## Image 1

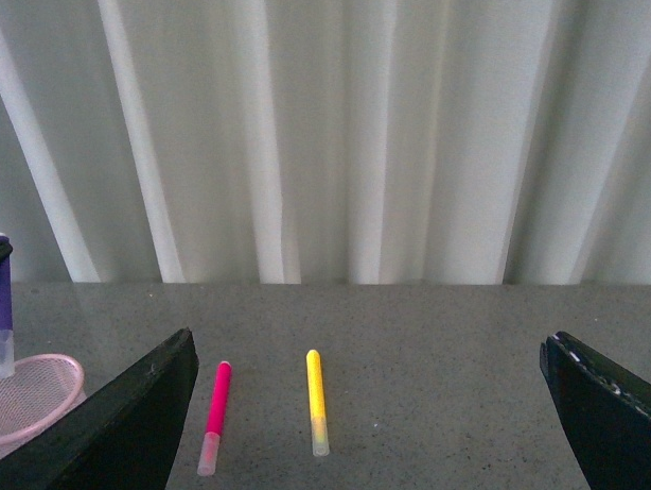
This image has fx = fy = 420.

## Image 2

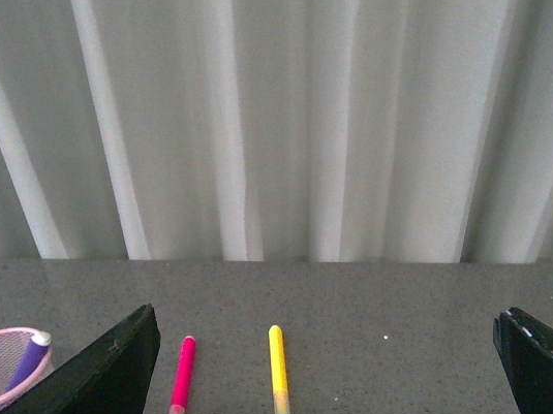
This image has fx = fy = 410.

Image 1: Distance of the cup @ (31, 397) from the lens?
0.387 m
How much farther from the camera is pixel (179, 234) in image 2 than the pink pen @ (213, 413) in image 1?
0.246 m
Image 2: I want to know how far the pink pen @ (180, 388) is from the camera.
0.421 m
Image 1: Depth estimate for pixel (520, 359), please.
0.499 m
